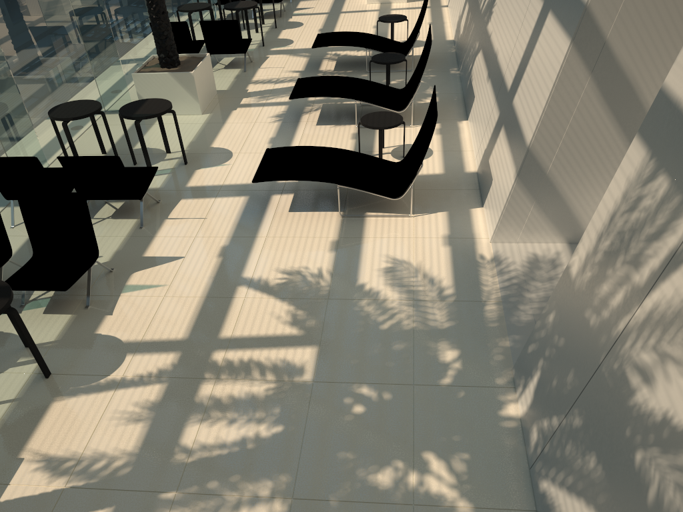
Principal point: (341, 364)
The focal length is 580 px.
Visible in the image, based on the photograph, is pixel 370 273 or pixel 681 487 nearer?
pixel 681 487

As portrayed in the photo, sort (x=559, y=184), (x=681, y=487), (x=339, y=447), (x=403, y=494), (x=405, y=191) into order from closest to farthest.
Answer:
1. (x=681, y=487)
2. (x=403, y=494)
3. (x=339, y=447)
4. (x=559, y=184)
5. (x=405, y=191)

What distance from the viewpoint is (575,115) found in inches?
206

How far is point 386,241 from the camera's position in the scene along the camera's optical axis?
6.34m

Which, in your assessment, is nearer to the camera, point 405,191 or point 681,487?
point 681,487

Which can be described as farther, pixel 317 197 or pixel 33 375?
pixel 317 197

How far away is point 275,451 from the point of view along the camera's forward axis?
14.0 ft

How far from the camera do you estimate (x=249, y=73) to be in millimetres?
10913

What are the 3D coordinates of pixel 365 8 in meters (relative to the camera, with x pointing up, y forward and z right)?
(8.70, 14.21, 0.59)

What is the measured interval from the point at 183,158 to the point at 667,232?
6.69 meters

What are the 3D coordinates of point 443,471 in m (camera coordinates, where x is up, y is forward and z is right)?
(-0.75, 4.08, 0.71)

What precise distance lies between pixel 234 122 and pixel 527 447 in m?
7.28

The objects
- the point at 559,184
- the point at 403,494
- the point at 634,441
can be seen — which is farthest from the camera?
the point at 559,184

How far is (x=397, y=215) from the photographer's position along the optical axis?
669 centimetres

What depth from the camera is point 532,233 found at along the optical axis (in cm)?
607

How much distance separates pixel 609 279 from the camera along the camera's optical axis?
3415 millimetres

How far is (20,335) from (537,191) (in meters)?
5.06

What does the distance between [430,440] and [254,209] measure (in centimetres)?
402

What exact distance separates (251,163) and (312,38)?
6.21m

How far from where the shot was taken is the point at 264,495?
400cm

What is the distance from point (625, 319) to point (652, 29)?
3.11 meters

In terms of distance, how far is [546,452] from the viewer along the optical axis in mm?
3822

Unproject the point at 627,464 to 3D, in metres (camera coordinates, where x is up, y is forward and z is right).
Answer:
(-0.50, 2.88, 1.41)
